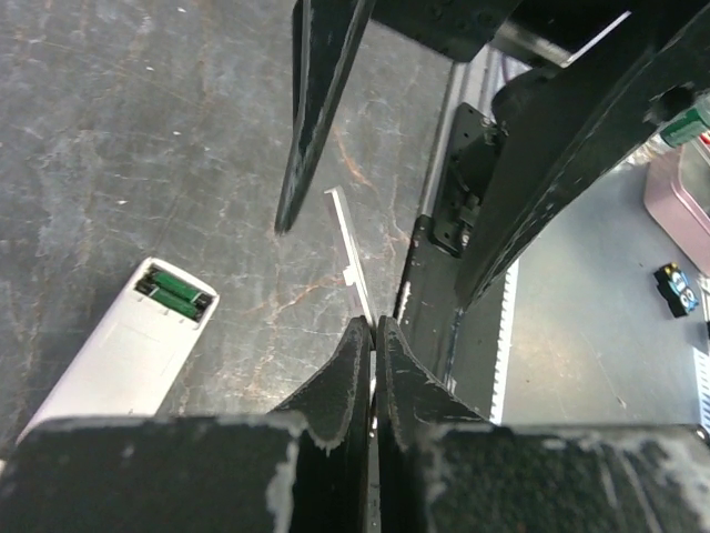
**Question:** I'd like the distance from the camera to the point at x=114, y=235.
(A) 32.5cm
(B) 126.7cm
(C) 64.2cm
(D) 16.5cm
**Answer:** (A)

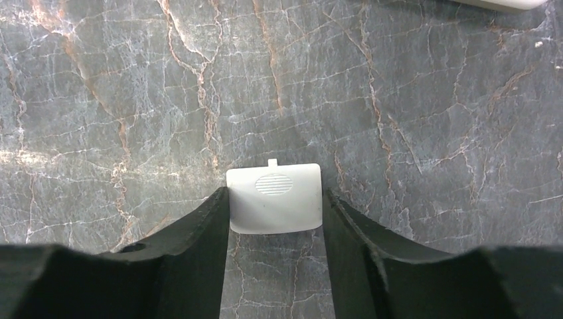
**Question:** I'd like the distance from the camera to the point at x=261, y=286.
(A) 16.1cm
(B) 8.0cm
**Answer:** (A)

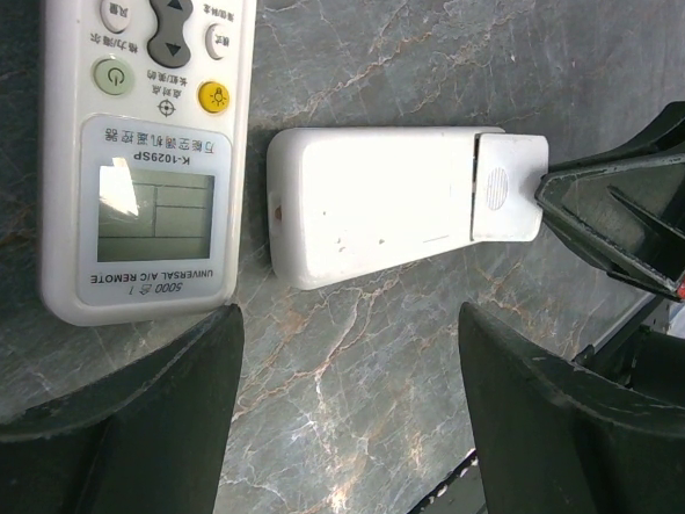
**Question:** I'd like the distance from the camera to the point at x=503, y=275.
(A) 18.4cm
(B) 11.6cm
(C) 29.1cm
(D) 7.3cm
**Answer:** (C)

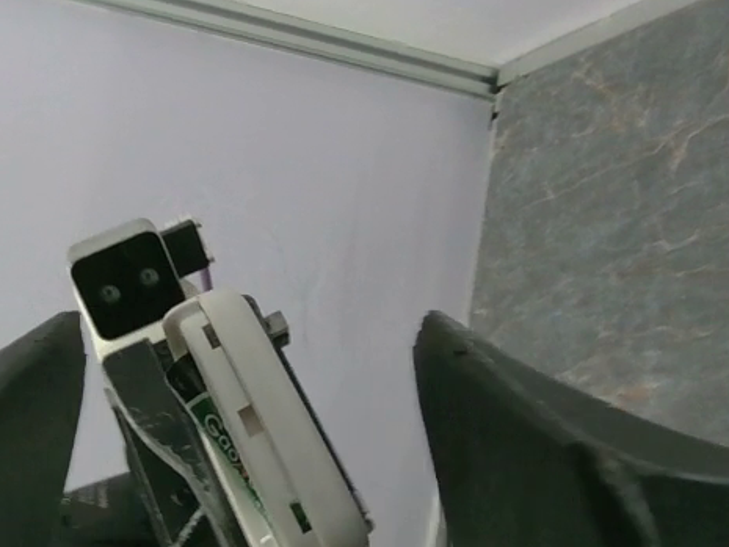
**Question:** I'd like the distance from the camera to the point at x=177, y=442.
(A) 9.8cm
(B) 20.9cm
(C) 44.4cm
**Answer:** (B)

